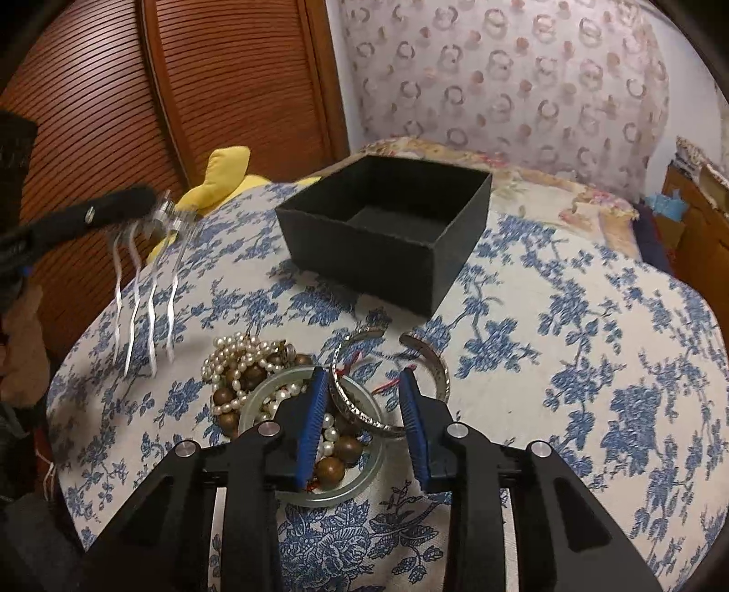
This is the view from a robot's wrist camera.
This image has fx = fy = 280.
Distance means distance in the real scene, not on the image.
| measured distance pixel column 159, row 405 to pixel column 513, row 462 | 21.3 centimeters |
| pixel column 192, row 161 depth | 67.2 centimeters |
| pixel column 385, row 145 depth value | 117.9 centimeters |
| pixel column 403, row 163–pixel column 192, row 161 distance | 78.6 centimeters |
